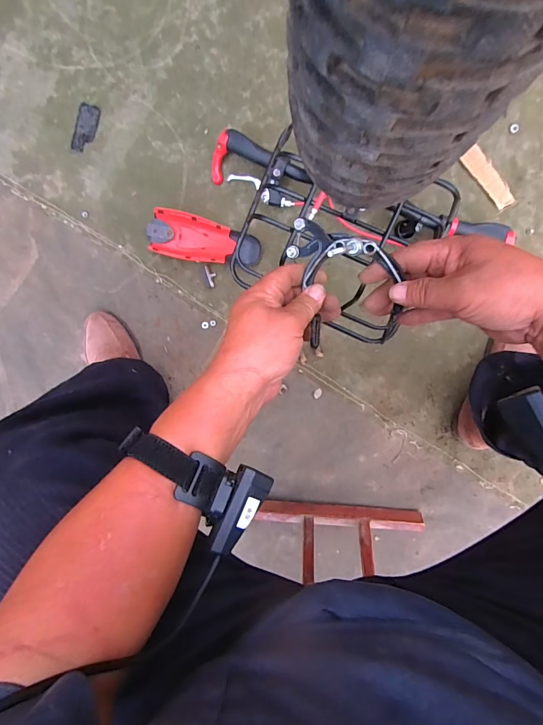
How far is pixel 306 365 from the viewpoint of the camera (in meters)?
0.724

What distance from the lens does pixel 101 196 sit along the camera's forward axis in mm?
720

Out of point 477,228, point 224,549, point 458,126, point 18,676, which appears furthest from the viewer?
point 477,228

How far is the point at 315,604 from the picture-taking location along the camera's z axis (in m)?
0.282

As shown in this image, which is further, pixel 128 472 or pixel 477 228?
pixel 477 228

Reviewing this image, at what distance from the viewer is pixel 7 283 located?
0.742 m

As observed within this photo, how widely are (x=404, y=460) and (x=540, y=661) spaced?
17.12 inches

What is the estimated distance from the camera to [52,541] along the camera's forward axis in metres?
0.249

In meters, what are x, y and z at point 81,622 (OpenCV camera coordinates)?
(-0.109, 0.149, 0.222)

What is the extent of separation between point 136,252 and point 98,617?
0.632 meters

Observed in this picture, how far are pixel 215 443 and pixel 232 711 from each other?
15.3 centimetres

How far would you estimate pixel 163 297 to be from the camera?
733 millimetres

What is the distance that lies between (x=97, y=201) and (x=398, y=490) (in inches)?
30.62

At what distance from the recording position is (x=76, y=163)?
0.715 meters

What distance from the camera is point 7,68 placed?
0.701 metres

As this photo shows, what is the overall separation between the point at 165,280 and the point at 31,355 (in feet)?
0.996

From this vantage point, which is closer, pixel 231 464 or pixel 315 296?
pixel 315 296

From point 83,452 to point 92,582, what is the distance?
12.5 cm

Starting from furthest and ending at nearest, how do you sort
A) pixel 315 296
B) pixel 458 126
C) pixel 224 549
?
pixel 315 296 → pixel 224 549 → pixel 458 126

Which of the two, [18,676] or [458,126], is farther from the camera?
[18,676]

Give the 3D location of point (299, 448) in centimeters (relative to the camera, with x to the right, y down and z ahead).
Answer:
(5.4, 16.4, 74.3)

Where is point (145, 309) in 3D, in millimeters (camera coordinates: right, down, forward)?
(-241, -101, 738)

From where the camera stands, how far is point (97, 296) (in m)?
0.735
